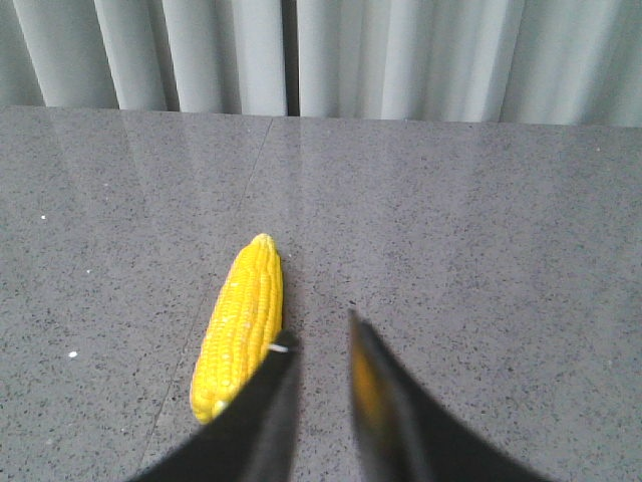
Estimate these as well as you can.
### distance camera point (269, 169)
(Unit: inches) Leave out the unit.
22.8

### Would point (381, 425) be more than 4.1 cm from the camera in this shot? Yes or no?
Yes

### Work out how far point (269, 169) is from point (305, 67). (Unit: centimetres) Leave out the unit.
17.3

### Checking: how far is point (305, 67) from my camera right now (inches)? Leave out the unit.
26.1

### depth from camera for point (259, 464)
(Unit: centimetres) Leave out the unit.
6.5

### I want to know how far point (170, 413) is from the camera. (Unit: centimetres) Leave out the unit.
32.3

